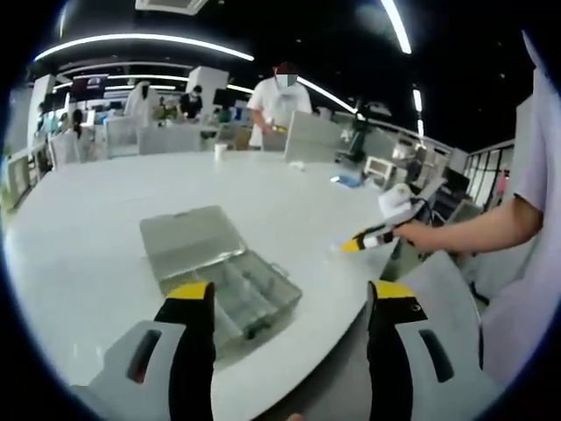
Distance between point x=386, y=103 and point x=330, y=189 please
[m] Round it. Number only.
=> 4.89
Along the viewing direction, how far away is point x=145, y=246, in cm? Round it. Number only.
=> 22
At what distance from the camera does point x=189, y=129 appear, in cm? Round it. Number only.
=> 103
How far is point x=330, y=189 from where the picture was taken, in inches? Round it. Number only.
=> 35
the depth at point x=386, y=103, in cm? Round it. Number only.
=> 412
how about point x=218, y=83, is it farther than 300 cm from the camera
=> yes
